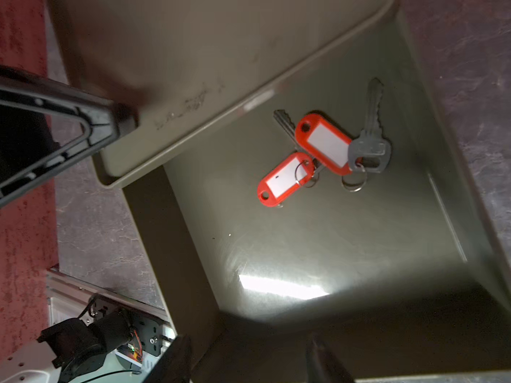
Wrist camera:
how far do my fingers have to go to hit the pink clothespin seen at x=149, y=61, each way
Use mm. Pink clothespin not found
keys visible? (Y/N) Y
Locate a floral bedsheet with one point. No floral bedsheet in view
